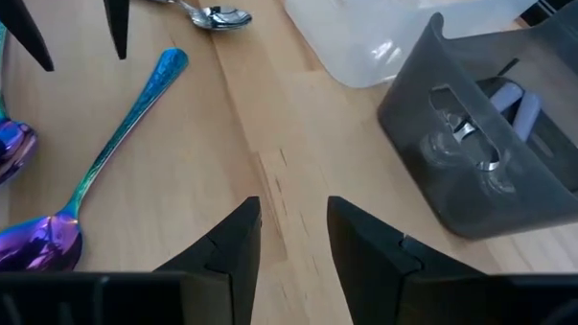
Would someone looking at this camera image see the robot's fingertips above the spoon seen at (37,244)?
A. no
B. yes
B.
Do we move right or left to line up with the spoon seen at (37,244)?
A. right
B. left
B.
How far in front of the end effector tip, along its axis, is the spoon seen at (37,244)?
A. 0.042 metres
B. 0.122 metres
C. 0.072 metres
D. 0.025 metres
D.
